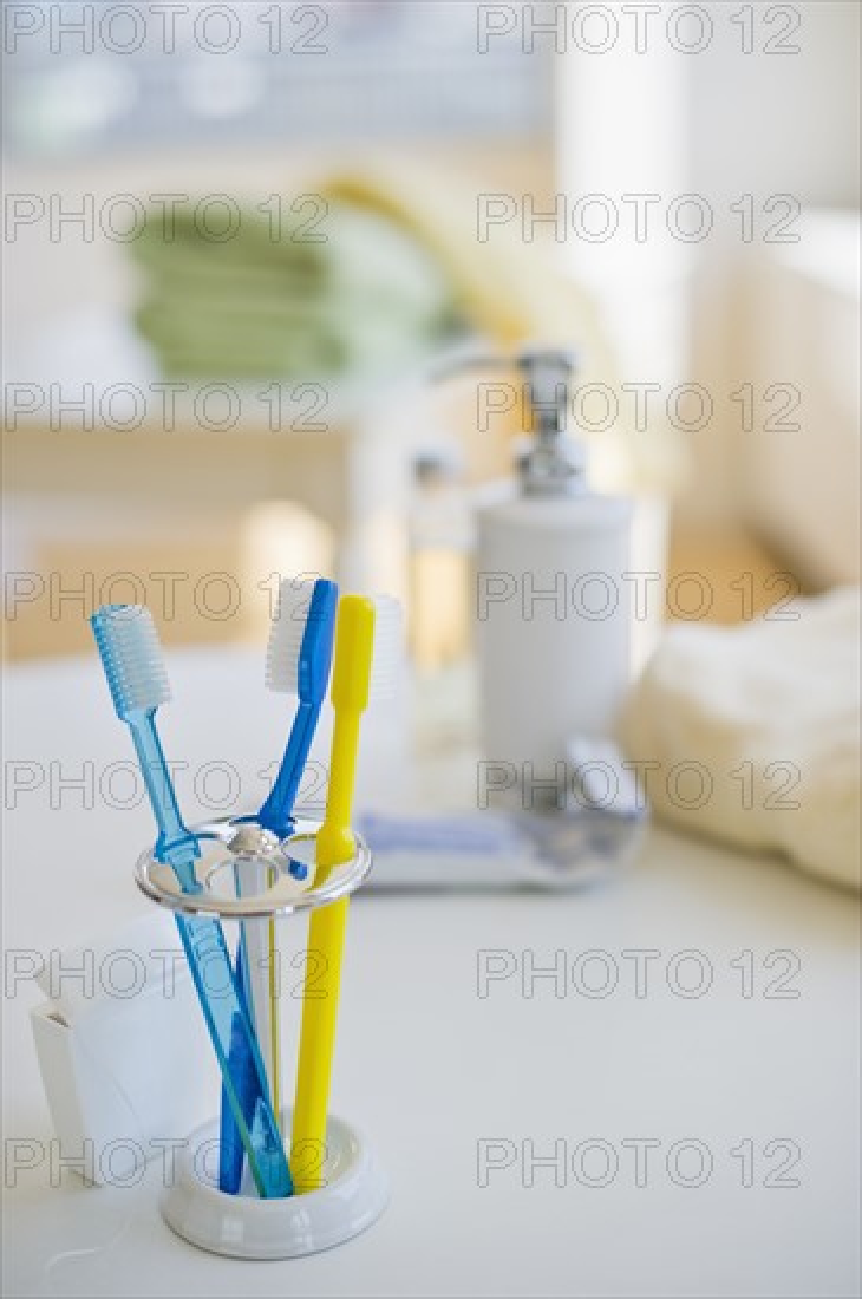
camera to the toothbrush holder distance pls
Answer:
Approximately 0.877 m
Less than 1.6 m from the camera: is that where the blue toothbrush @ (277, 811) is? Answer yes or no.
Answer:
Yes
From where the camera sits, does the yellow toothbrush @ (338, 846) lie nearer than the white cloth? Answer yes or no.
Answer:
Yes
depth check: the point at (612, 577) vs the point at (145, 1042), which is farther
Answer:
The point at (612, 577)
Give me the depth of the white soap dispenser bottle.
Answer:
Approximately 1.167 m
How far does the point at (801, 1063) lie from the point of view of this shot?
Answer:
Approximately 0.955 m
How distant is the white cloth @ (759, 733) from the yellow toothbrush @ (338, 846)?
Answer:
Approximately 0.348 m
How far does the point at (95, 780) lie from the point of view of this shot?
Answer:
Approximately 1.235 m
